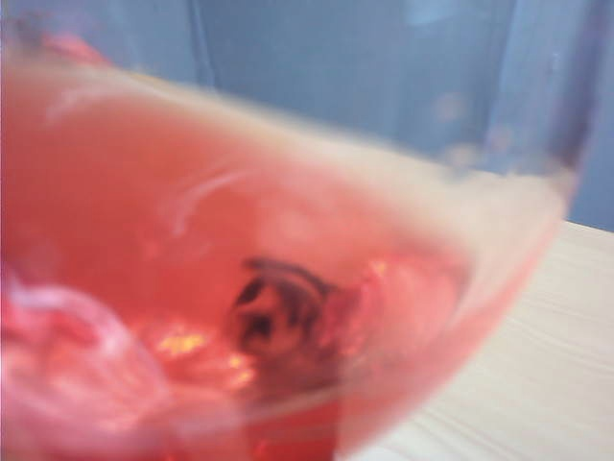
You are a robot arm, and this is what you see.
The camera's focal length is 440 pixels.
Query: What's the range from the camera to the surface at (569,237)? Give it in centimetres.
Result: roughly 48.6 cm
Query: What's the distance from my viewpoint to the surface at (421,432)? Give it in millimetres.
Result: roughly 285 mm
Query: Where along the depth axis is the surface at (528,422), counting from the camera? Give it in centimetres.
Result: roughly 29.0 cm
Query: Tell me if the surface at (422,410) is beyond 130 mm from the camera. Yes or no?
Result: yes
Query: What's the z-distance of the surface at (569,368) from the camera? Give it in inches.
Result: roughly 12.9 in
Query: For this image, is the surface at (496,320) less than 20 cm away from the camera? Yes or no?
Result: no
